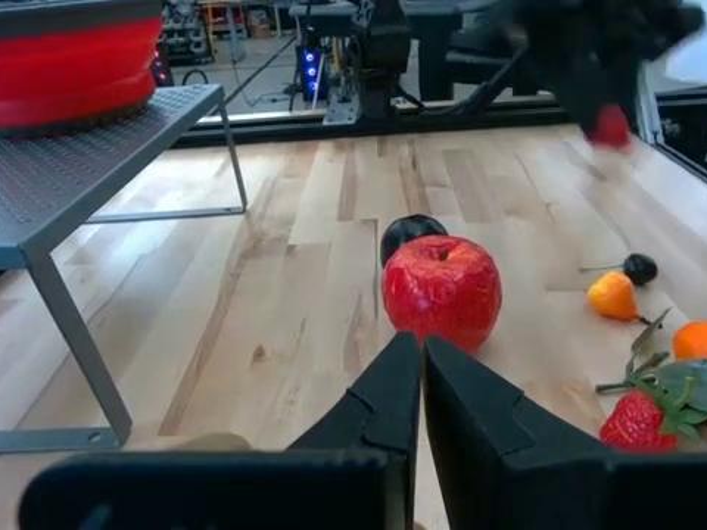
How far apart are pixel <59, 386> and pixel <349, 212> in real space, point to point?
12.5 inches
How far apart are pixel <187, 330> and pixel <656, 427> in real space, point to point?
13.2 inches
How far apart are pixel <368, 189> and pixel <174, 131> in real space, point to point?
10.0 inches
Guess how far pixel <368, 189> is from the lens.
22.9 inches
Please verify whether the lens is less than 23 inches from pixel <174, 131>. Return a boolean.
true
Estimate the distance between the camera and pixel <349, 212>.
21.2 inches
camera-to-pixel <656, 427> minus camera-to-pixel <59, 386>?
-4.6 inches
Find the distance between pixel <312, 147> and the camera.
27.7 inches
